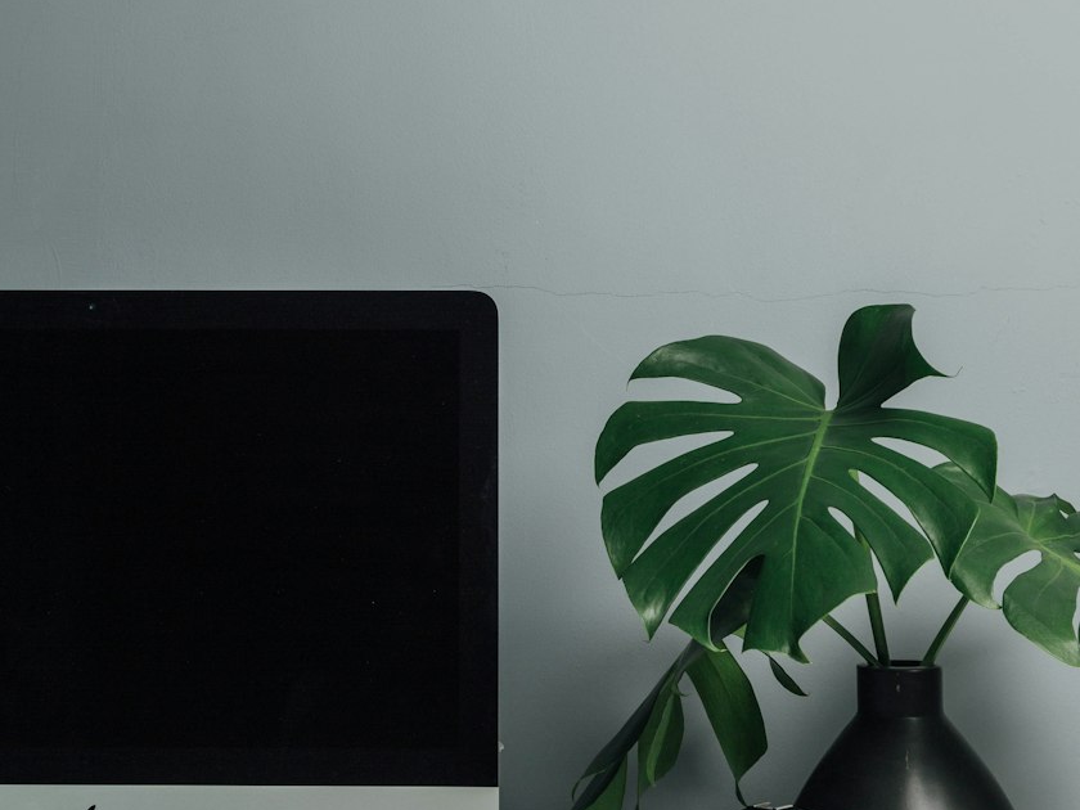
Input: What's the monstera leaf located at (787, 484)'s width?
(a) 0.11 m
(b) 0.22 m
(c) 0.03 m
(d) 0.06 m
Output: b
